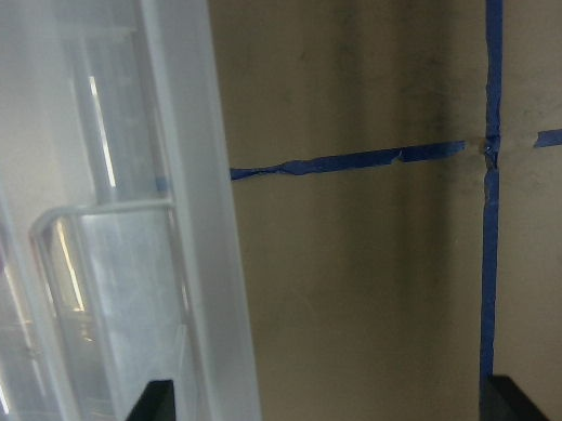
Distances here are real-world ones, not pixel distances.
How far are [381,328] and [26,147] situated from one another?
0.853 feet

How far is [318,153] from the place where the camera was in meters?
0.312

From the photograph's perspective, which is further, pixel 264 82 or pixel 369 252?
pixel 369 252

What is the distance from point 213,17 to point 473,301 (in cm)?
25.5

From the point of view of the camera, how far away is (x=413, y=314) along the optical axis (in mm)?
352

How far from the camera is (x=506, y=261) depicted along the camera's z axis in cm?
34.1

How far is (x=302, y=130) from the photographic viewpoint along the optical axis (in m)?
0.307

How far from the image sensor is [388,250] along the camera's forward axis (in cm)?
33.5

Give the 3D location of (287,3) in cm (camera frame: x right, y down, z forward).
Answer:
(0.4, -11.8, 28.3)

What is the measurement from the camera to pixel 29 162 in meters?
0.304

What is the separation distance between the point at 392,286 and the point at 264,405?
132 mm

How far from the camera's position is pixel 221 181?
12.42 inches

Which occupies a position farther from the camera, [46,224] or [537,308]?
[537,308]

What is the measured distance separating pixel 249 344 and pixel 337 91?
18.4cm

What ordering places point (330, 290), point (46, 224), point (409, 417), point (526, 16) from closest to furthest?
point (526, 16) → point (46, 224) → point (330, 290) → point (409, 417)

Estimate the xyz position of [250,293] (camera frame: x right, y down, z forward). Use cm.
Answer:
(-2.1, 5.7, 34.3)

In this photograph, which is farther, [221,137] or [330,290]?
[330,290]

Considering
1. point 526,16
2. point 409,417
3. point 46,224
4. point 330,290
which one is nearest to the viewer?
point 526,16

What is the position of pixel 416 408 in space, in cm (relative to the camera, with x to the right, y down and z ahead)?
(10.3, 15.1, 37.9)

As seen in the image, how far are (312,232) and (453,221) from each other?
94mm

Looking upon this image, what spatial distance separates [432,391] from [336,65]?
0.817 ft

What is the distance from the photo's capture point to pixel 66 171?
1.006 feet

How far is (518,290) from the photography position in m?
0.349
